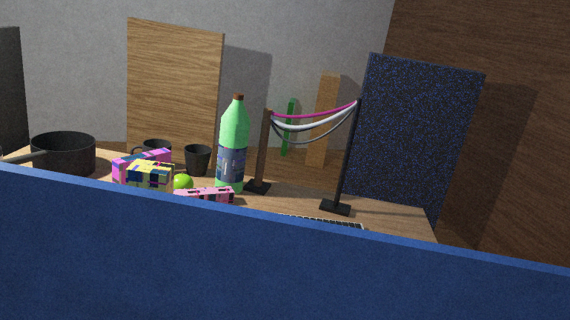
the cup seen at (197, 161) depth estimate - 1295 millimetres.
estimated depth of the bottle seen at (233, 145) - 1187 millimetres.
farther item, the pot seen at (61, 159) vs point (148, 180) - The pot seen at (61, 159).
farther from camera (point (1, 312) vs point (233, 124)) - Point (233, 124).
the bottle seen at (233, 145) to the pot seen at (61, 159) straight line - 482 millimetres.
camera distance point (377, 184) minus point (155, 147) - 1015 millimetres.
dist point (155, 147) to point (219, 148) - 294 millimetres.
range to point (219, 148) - 1217 millimetres.
